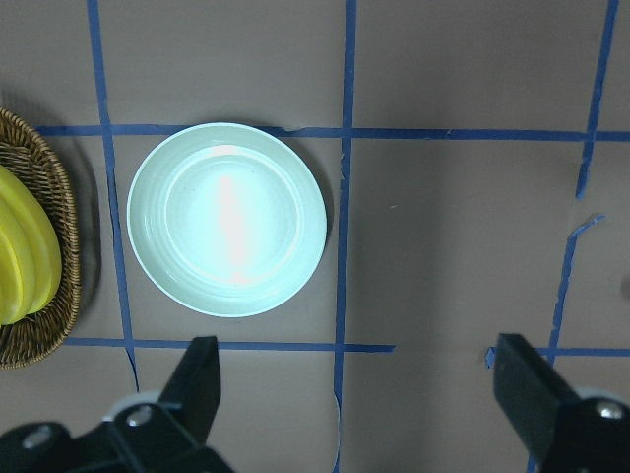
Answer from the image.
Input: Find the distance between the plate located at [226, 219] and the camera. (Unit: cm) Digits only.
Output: 47.2
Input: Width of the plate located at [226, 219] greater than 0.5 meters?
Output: Nope
